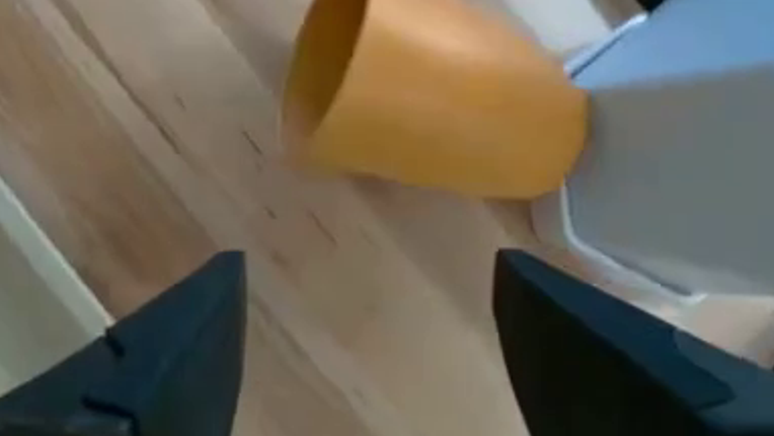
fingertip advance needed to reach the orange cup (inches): 5
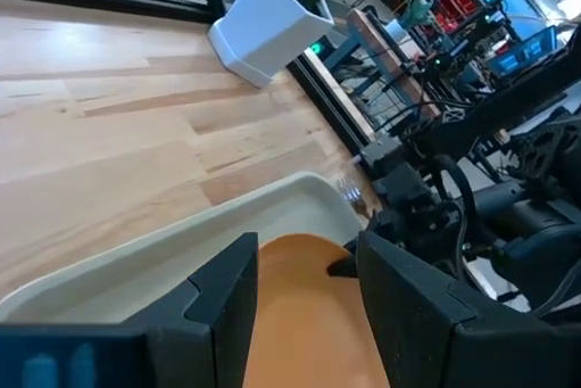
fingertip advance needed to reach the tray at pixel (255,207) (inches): 11
